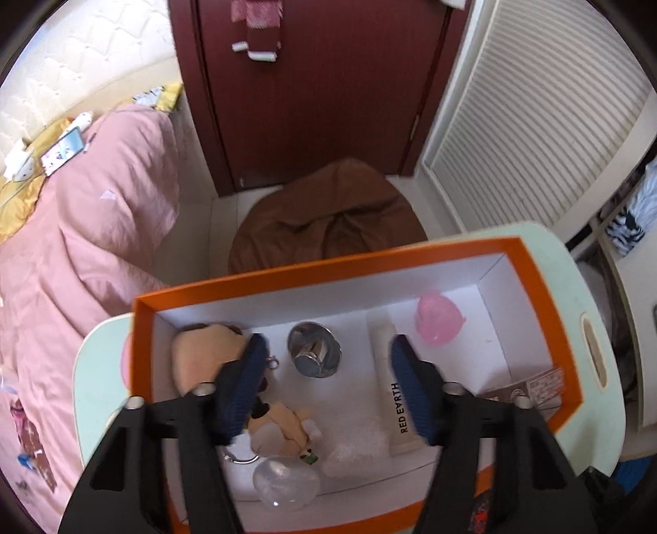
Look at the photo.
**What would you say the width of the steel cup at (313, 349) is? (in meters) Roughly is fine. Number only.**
0.03

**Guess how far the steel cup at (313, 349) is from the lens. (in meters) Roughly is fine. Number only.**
0.13

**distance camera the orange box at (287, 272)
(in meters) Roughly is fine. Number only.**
0.12

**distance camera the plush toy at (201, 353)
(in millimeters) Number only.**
125

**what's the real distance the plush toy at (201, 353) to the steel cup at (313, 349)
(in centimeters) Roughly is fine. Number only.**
6

